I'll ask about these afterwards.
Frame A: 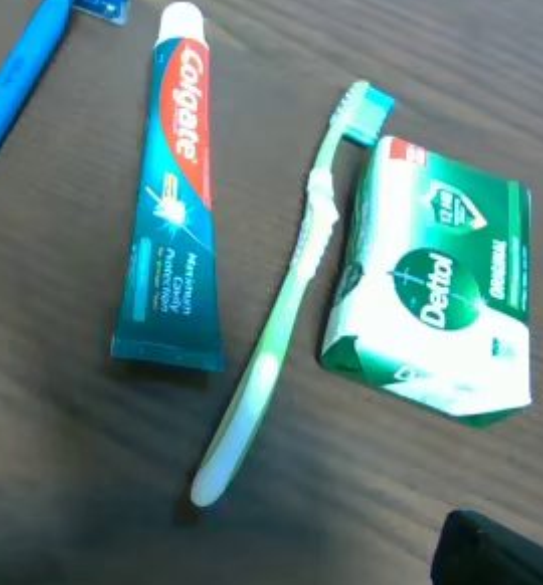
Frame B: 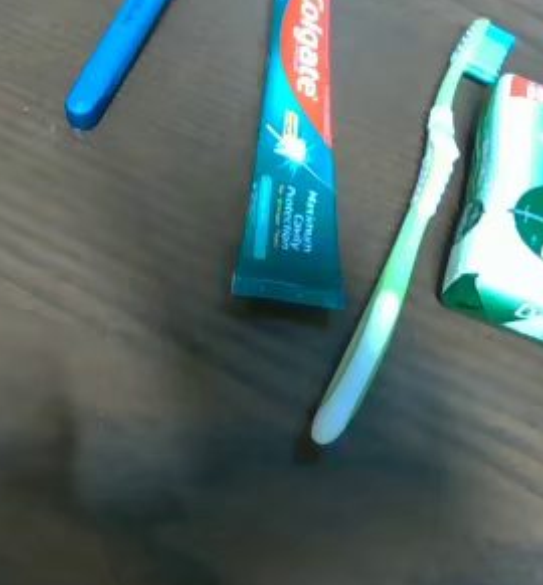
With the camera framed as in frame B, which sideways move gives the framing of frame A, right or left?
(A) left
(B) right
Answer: B
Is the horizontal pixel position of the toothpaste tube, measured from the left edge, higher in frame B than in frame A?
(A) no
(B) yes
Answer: B
